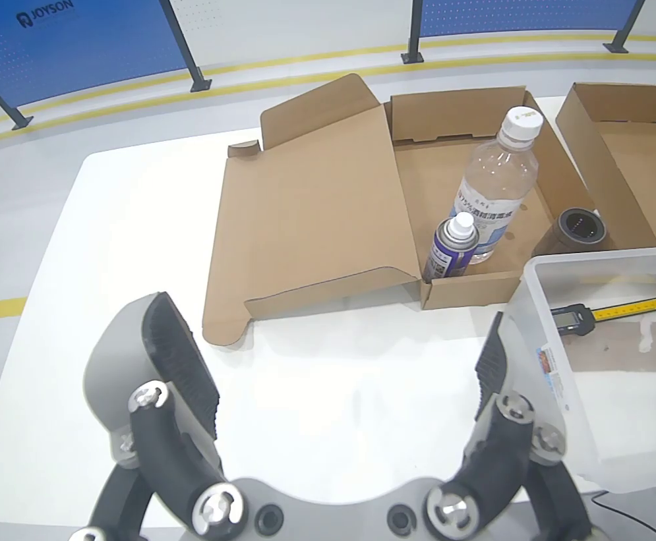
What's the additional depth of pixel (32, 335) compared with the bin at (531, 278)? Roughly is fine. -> About 142 millimeters
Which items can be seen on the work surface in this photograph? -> Cardboard boxes, clear bottle, spray can, dark cylinder, plastic bin, yellow-marked tool
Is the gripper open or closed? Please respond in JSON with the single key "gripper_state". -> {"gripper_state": "open"}
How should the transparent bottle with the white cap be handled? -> Grip gently and keep it upright
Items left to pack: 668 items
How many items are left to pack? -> 668 items
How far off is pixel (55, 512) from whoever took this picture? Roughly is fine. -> About 302 millimeters
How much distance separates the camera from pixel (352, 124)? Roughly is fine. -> About 492 millimeters
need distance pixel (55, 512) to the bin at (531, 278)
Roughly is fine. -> About 547 millimeters
